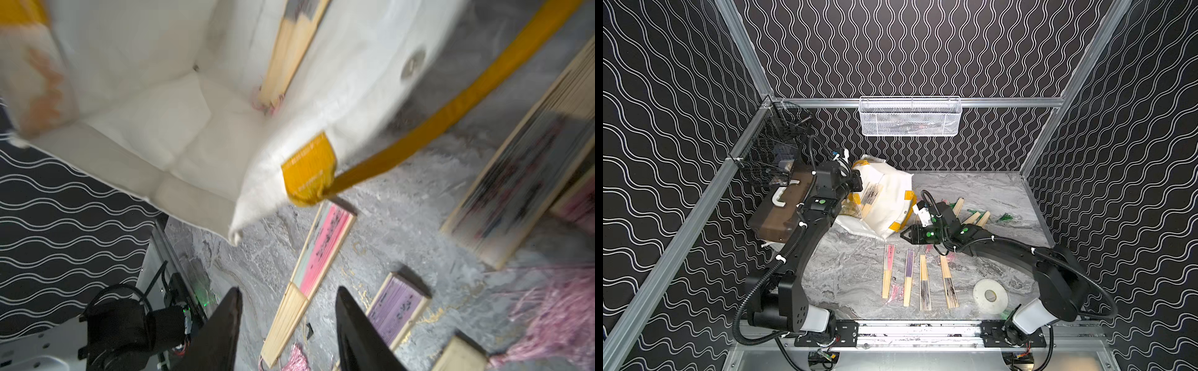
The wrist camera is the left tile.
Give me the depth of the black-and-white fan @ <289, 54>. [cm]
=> 22.4cm
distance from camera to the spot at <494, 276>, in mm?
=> 150mm
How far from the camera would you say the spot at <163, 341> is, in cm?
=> 33.6cm
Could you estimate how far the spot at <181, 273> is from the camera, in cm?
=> 44.8cm
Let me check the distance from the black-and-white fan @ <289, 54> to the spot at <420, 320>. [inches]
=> 10.4in
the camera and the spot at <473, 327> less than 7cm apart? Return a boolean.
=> false
